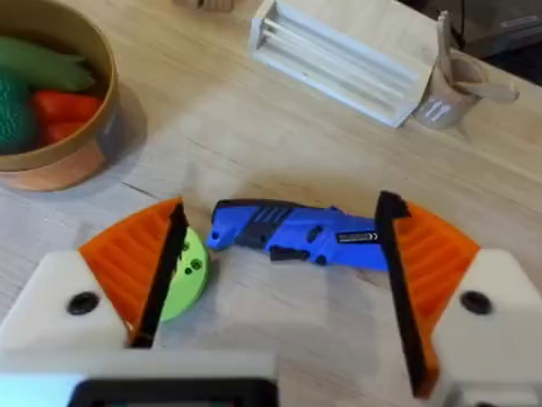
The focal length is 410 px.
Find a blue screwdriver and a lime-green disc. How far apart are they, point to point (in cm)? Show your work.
Blue screwdriver: at (293, 235), depth ≈ 35.5 cm
Lime-green disc: at (184, 277), depth ≈ 34.5 cm
Difference across the image ≈ 9.7 cm
Depth difference = 35.5 − 34.5 = 1.0 cm
Straight-line distance = √(difference across the image² + depth difference²) = √(9.7² + 1.0²) = 9.8 cm
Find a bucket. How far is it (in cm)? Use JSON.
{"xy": [52, 170], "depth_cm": 30.9}
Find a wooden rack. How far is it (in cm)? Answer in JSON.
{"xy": [349, 57], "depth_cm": 43.7}
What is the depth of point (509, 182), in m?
0.464
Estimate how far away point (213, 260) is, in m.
0.374
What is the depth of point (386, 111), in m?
0.457
